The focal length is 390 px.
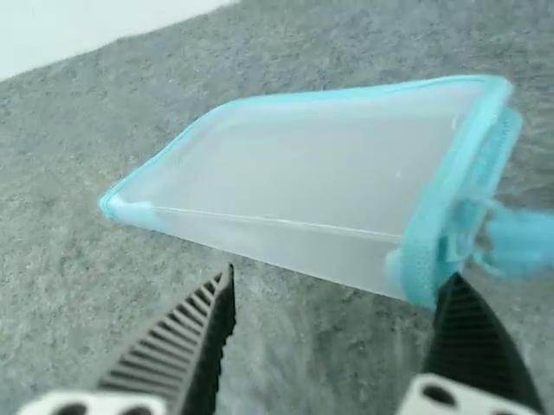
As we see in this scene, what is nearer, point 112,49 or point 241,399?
point 241,399

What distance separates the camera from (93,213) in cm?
27.5

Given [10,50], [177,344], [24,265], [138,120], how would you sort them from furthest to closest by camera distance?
[10,50] > [138,120] > [24,265] > [177,344]

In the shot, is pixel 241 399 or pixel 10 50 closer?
pixel 241 399

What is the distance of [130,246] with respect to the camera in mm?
256

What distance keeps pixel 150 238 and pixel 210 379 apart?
0.175m

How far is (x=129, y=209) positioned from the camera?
10.25 inches

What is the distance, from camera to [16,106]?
0.355m

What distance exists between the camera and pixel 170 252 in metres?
0.248

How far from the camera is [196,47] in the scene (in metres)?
0.344

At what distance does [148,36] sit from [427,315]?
1.097 feet

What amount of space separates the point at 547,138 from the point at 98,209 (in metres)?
0.294

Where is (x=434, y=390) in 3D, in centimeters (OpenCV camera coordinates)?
(2.9, 3.3, 7.1)

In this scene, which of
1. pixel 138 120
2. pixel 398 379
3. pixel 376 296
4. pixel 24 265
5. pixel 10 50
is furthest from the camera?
pixel 10 50

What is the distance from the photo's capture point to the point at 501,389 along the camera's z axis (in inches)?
2.92

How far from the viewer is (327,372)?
0.643 ft

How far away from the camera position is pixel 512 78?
263mm

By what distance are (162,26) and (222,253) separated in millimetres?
249

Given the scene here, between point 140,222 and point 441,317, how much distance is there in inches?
8.24

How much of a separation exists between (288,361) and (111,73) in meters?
0.292

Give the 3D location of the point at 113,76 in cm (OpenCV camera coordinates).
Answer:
(-14.3, -11.6, 34.7)

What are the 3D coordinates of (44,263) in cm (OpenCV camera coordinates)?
(-15.5, 3.7, 26.3)

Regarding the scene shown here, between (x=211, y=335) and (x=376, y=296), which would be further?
(x=376, y=296)
